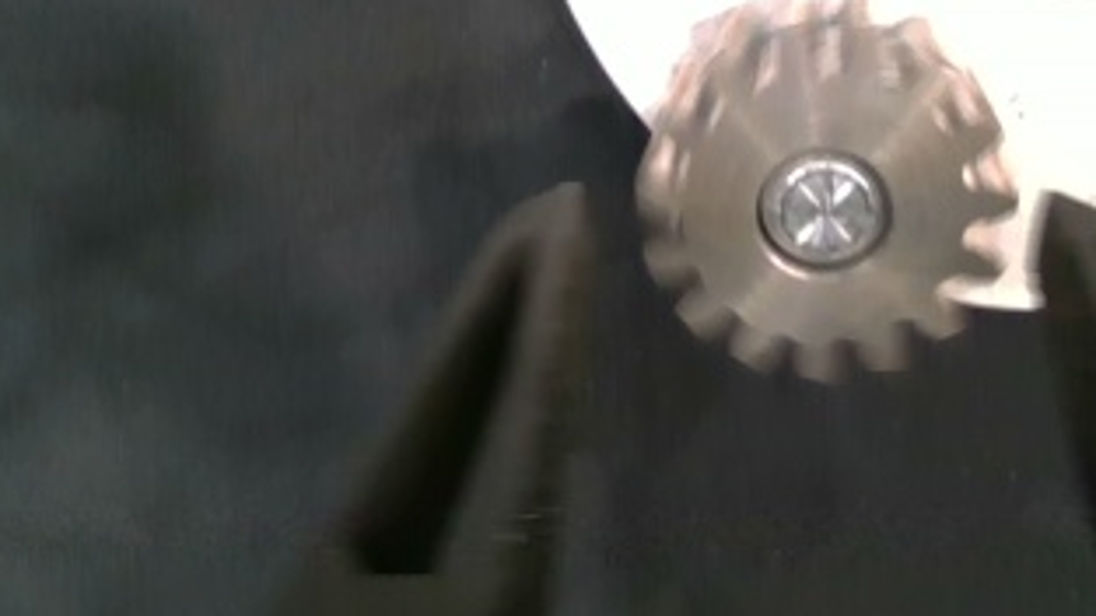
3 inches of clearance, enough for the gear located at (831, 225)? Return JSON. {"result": true}
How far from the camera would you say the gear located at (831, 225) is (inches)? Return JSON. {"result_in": 4.8}
